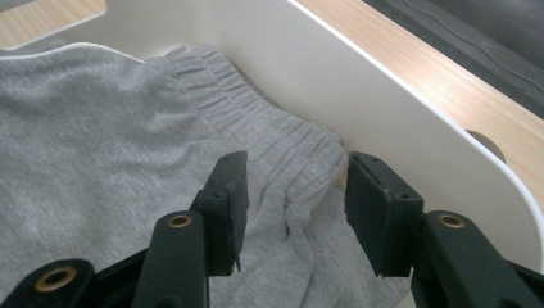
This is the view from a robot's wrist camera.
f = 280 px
Q: Need depth of the ribbed waistband located at [282, 148] from the camera.
A: 16.7 cm
Q: Estimate the camera's range to the point at [382, 249].
A: 7.6 cm
Q: From the camera, how far is the point at [463, 194]?
A: 13.0 cm
